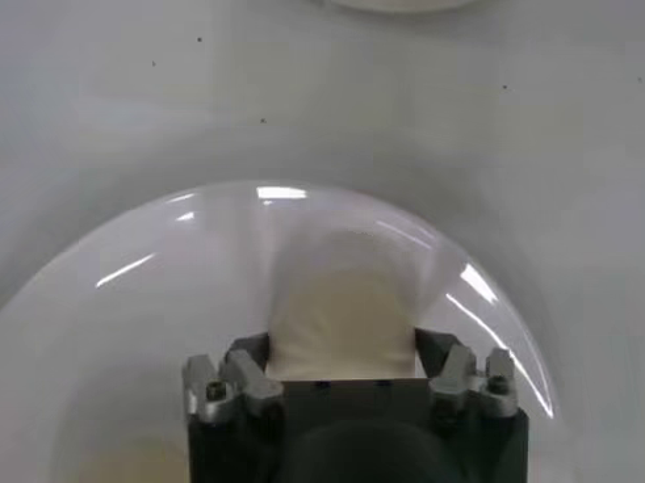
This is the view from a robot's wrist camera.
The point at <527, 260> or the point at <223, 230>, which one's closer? the point at <223, 230>
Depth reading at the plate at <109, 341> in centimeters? 22.1 cm
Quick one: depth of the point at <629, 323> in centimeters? 26.4 cm
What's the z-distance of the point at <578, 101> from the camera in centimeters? 27.6 cm
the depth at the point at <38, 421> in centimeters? 21.3 cm
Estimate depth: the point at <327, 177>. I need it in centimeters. 25.4 cm
